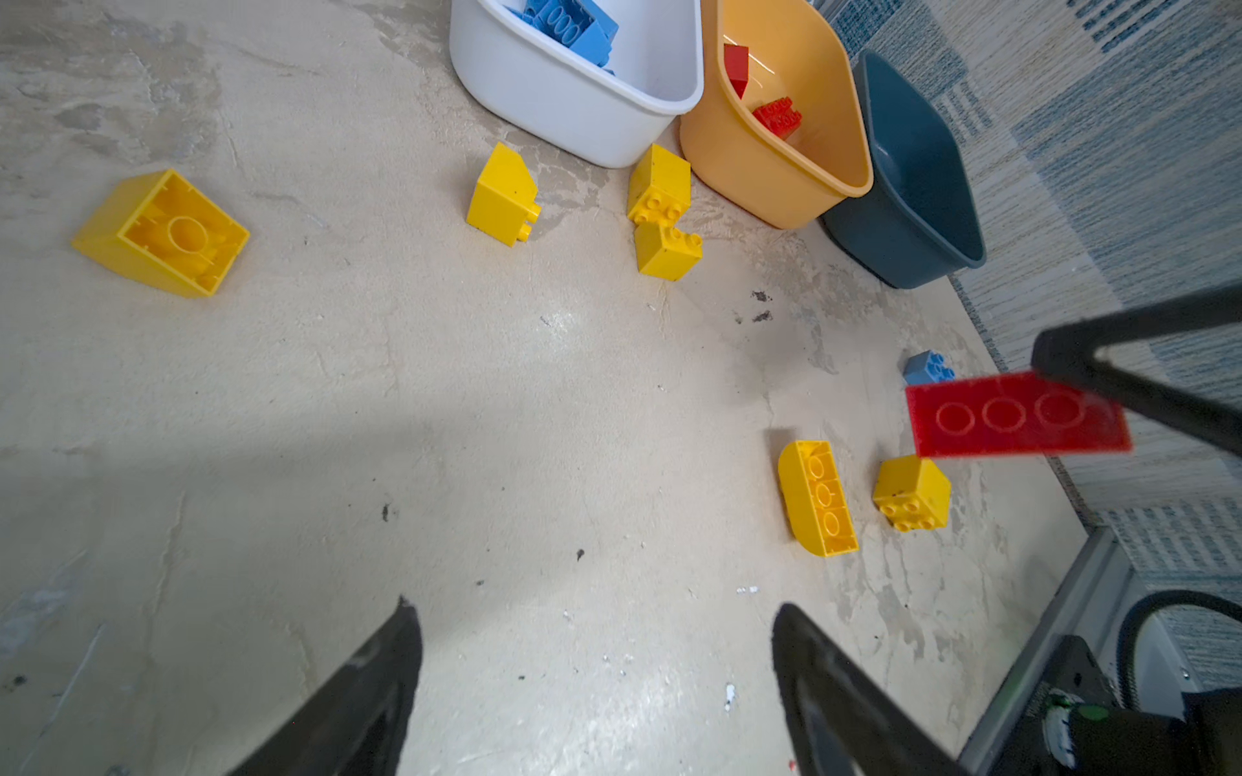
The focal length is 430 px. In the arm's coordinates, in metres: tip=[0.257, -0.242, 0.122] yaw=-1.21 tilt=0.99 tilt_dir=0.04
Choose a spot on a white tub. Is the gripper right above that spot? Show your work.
White tub: at (601, 114)
Where the gripper would land: (479, 613)
Offset right in the picture: about 0.033 m
Offset up in the picture: about 0.248 m
Picture right, in the arm's axes = (cos(yaw), sin(yaw)) = (cos(-1.21), sin(-1.21)) = (0.353, -0.936)
Picture up, in the arm's axes = (-sin(yaw), cos(yaw)) = (0.936, 0.353)
Move = offset right * picture right + offset up * picture up = 0.033 * (0.353, -0.936) + 0.248 * (0.936, 0.353) = (0.244, 0.057) m
Target = tip + move = (0.257, -0.242) + (0.244, 0.057) = (0.501, -0.185) m
Distance to move = sqrt(0.244^2 + 0.057^2) = 0.251 m
Lined up (within 0.02 m)? 0.251 >= 0.02, so no
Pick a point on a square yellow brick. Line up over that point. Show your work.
Square yellow brick: at (912, 494)
Where the gripper would land: (479, 613)
Offset right in the picture: about 0.280 m
Offset up in the picture: about 0.063 m
Picture right, in the arm's axes = (cos(yaw), sin(yaw)) = (cos(-1.21), sin(-1.21)) = (0.353, -0.936)
Picture up, in the arm's axes = (-sin(yaw), cos(yaw)) = (0.936, 0.353)
Move = offset right * picture right + offset up * picture up = 0.280 * (0.353, -0.936) + 0.063 * (0.936, 0.353) = (0.158, -0.240) m
Target = tip + move = (0.257, -0.242) + (0.158, -0.240) = (0.415, -0.482) m
Distance to move = sqrt(0.158^2 + (-0.240)^2) = 0.287 m
Lined up already (within 0.02 m)? 0.287 >= 0.02, so no
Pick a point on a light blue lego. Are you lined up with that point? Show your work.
Light blue lego: at (925, 370)
Where the gripper would land: (479, 613)
Offset right in the picture: about 0.371 m
Offset up in the picture: about 0.174 m
Picture right, in the arm's axes = (cos(yaw), sin(yaw)) = (cos(-1.21), sin(-1.21)) = (0.353, -0.936)
Picture up, in the arm's axes = (-sin(yaw), cos(yaw)) = (0.936, 0.353)
Move = offset right * picture right + offset up * picture up = 0.371 * (0.353, -0.936) + 0.174 * (0.936, 0.353) = (0.294, -0.286) m
Target = tip + move = (0.257, -0.242) + (0.294, -0.286) = (0.551, -0.528) m
Distance to move = sqrt(0.294^2 + (-0.286)^2) = 0.410 m
Lined up (within 0.02 m)? 0.410 >= 0.02, so no
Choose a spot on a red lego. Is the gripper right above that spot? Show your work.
Red lego: at (1015, 413)
Where the gripper would land: (479, 613)
Offset right in the picture: about 0.184 m
Offset up in the picture: about 0.068 m
Picture right, in the arm's axes = (cos(yaw), sin(yaw)) = (cos(-1.21), sin(-1.21)) = (0.353, -0.936)
Picture up, in the arm's axes = (-sin(yaw), cos(yaw)) = (0.936, 0.353)
Move = offset right * picture right + offset up * picture up = 0.184 * (0.353, -0.936) + 0.068 * (0.936, 0.353) = (0.129, -0.148) m
Target = tip + move = (0.257, -0.242) + (0.129, -0.148) = (0.386, -0.390) m
Distance to move = sqrt(0.129^2 + (-0.148)^2) = 0.196 m
Lined up (within 0.02 m)? 0.196 >= 0.02, so no
